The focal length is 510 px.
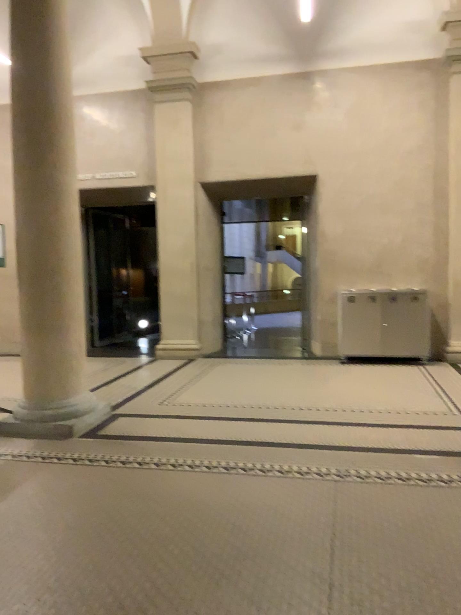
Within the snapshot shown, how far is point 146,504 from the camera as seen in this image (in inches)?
116

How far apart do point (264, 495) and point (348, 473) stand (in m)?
0.64

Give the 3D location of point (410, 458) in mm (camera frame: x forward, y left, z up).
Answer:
(3545, -1255, -1095)

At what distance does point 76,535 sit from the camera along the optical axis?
2602 mm

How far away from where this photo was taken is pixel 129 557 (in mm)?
2404

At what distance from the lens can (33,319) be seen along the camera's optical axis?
437 centimetres

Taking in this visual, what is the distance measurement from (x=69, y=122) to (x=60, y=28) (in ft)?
2.48

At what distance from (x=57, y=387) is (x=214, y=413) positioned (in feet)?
4.65

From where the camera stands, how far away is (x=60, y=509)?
9.51 feet

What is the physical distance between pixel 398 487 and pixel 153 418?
7.58ft

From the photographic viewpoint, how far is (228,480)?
3.27 meters

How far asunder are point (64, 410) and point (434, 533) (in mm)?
3112

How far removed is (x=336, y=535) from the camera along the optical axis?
2553mm

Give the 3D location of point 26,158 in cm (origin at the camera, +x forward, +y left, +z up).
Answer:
(430, 171, 120)

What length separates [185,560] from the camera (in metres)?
2.38

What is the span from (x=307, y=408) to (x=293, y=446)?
3.16ft

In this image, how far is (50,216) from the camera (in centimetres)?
427

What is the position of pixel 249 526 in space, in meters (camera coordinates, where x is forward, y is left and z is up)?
(2.67, -0.11, -1.18)
